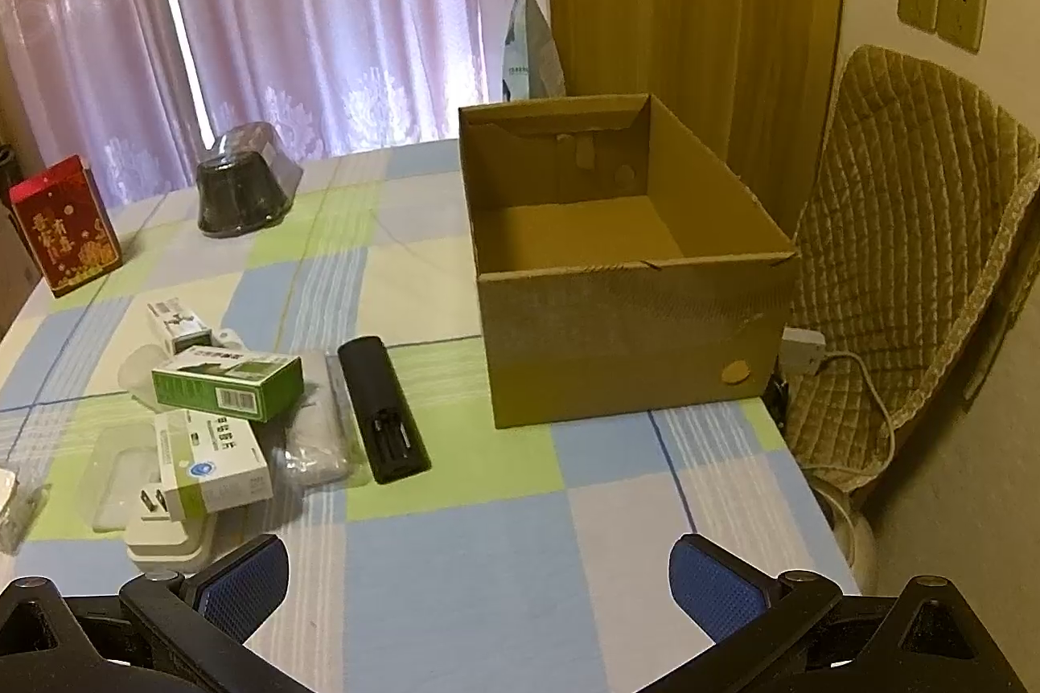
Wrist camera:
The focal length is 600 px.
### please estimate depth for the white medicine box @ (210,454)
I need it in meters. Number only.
0.370

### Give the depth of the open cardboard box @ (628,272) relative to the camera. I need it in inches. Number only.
13.5

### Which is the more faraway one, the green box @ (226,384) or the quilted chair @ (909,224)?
quilted chair

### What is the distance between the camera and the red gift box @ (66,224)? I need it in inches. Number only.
23.5

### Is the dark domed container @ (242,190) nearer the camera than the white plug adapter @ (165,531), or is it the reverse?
white plug adapter

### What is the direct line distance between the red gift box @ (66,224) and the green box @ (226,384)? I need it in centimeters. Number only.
42.7

